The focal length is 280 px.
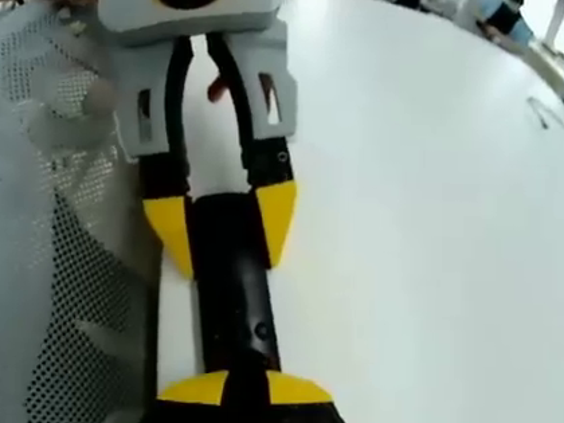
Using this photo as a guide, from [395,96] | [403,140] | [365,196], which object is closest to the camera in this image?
[365,196]

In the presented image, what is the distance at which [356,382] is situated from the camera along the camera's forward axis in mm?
131

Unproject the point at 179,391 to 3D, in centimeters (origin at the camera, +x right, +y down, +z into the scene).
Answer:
(-3.2, 5.9, 7.5)

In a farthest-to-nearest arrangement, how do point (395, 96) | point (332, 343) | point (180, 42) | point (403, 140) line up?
point (395, 96), point (403, 140), point (332, 343), point (180, 42)

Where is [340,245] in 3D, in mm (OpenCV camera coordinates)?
(37, 21, 175)

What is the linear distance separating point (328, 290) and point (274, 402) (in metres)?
0.091

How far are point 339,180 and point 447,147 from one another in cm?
14.0

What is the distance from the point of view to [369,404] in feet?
0.409

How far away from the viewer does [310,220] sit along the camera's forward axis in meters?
0.183

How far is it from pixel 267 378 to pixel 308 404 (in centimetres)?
2.4

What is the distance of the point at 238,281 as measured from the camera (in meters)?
0.138

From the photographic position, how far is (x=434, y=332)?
0.150 meters

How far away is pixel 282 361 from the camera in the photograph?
135mm

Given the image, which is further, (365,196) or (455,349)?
(365,196)

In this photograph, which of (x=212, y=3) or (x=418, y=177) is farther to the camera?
(x=418, y=177)

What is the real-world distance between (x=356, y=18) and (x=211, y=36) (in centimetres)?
45.8

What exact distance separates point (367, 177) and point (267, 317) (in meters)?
0.129

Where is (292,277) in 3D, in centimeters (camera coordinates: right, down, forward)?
(0.6, 3.8, 16.1)

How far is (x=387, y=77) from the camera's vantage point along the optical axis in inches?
11.98

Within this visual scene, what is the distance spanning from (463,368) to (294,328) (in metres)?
0.121

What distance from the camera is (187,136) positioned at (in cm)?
21.4

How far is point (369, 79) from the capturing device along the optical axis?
0.293 metres
